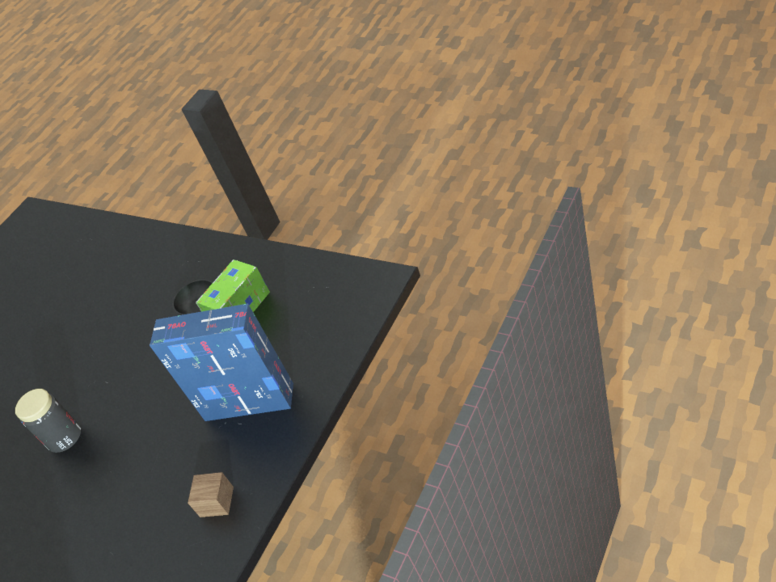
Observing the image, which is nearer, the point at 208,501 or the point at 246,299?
the point at 208,501

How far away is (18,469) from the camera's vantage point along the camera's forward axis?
161.1 cm

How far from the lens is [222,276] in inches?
67.28

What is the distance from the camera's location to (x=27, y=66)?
15.028 feet

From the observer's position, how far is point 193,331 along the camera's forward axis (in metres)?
1.406

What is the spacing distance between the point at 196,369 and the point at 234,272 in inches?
11.89

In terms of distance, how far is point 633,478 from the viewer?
7.016ft

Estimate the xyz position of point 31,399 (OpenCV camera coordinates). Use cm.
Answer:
(-64.5, 19.6, 155.5)

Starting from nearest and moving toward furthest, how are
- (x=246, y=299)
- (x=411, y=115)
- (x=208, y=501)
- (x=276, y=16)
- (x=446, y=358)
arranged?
(x=208, y=501)
(x=246, y=299)
(x=446, y=358)
(x=411, y=115)
(x=276, y=16)

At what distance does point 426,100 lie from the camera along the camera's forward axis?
11.283ft

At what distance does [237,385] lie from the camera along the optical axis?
148.9 cm

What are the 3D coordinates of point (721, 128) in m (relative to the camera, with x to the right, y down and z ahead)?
(1.122, -0.548, 2.897)

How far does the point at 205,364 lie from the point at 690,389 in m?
1.380

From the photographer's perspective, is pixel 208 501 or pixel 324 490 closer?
pixel 208 501

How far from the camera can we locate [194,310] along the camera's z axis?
1.772 meters

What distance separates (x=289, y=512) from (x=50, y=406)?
934mm

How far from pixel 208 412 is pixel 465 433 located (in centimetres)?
61.2

